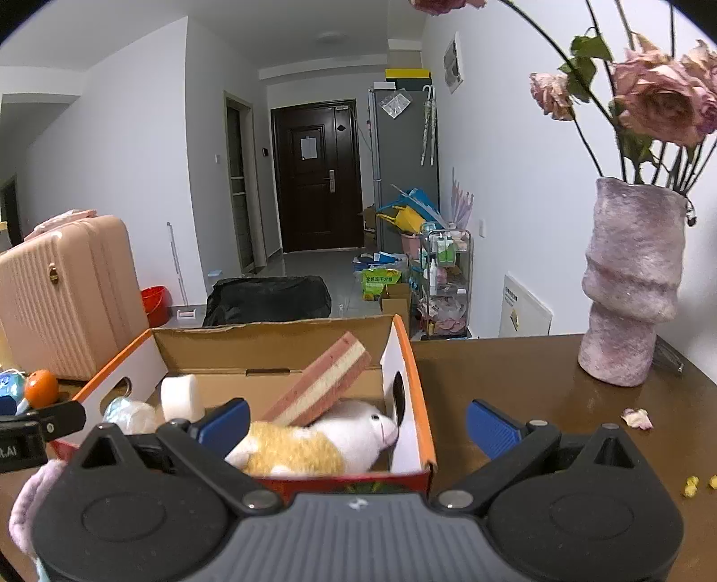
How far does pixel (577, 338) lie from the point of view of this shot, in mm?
435 millimetres
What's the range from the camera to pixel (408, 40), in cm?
247.5 centimetres
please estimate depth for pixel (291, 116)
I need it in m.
3.863 metres
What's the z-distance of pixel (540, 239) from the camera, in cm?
95.4 centimetres
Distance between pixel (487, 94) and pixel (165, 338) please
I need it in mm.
1562 millimetres
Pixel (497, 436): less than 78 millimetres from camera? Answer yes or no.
No
